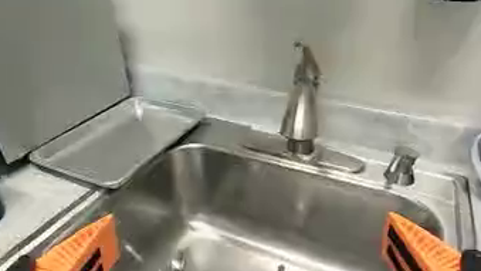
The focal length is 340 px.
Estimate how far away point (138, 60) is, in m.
0.880
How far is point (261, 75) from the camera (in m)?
0.757
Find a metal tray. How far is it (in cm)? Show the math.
Position in the image: (112, 145)
Edges: (63, 175), (187, 107)
Size in pixels = sqrt((187 - 63)^2 + (175 - 107)^2) = 141 px
Physical size: about 31.9 cm
Distance = focal length * physical size / size in pixels = 340 * 31.9 / 141 = 76.9 cm
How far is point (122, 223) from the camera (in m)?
0.610
